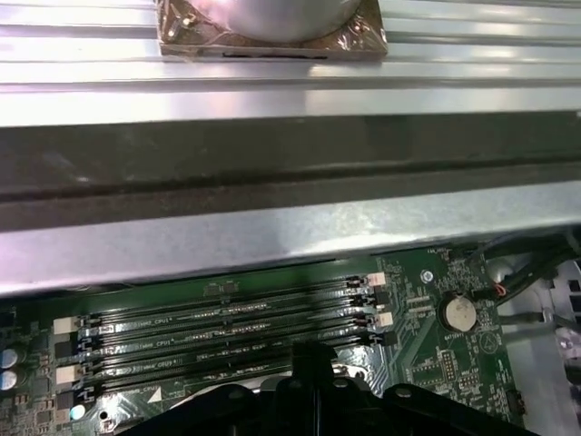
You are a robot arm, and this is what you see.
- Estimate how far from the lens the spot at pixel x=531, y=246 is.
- The depth is 24.8 centimeters.
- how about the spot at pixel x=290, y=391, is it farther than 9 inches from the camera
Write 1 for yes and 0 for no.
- 0
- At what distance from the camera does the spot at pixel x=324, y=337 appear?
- Close to 19.0 centimeters.
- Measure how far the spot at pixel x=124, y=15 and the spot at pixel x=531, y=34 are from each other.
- Approximately 32.3 centimeters.
